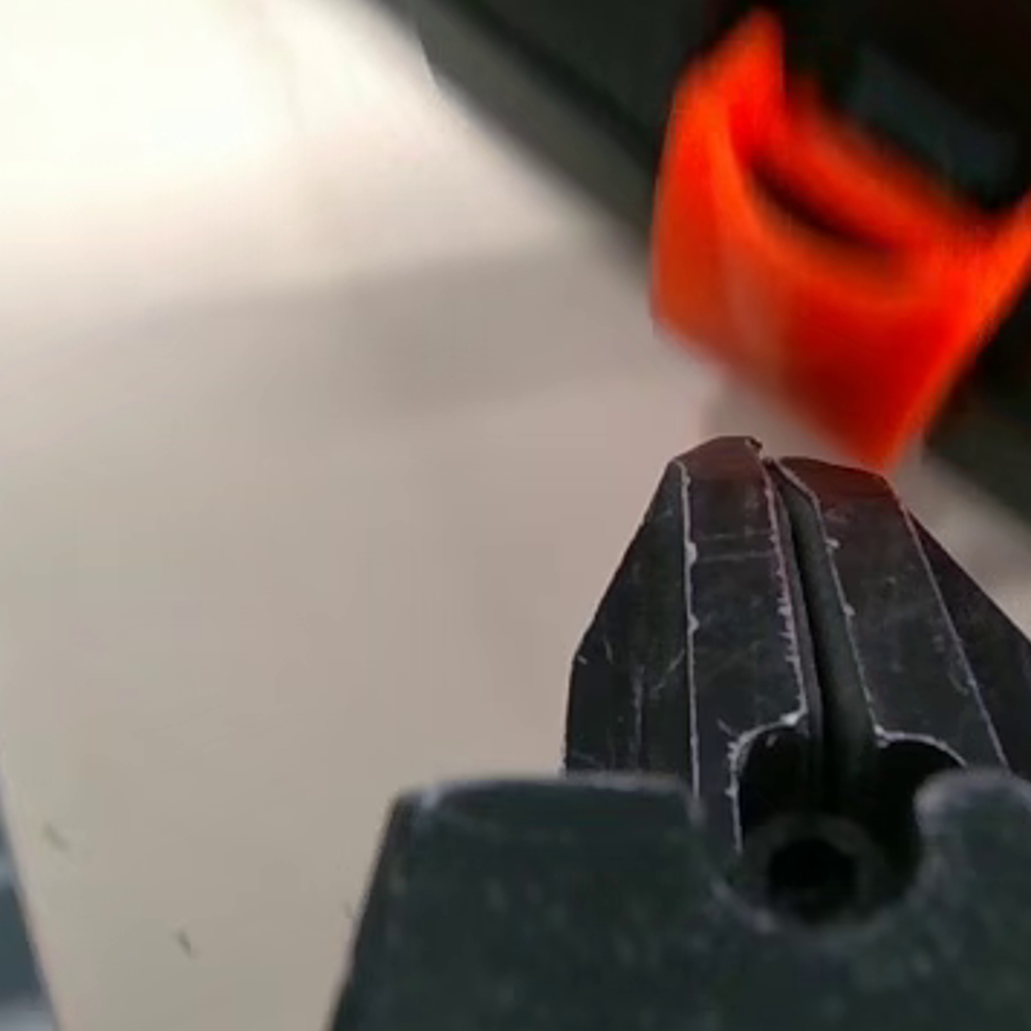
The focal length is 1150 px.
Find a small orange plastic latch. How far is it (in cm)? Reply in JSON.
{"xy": [818, 261], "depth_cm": 8.5}
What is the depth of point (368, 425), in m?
0.13
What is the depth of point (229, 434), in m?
0.13
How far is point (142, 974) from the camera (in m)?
0.10
